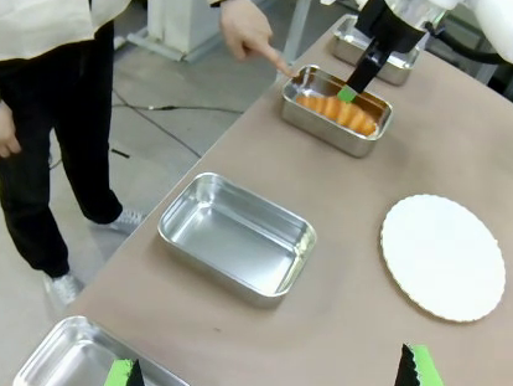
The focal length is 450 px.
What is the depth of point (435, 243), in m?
0.66
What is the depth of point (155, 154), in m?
1.87
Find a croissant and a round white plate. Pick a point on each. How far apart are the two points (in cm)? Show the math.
Croissant: at (345, 114), depth ≈ 72.8 cm
Round white plate: at (441, 255), depth ≈ 64.8 cm
Difference in the image plane ≈ 27.1 cm
Depth difference = 72.8 − 64.8 = 8.0 cm
Total distance = √(difference in the image plane² + depth difference²) = √(27.1² + 8.0²) = 28.3 cm
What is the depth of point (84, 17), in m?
0.72
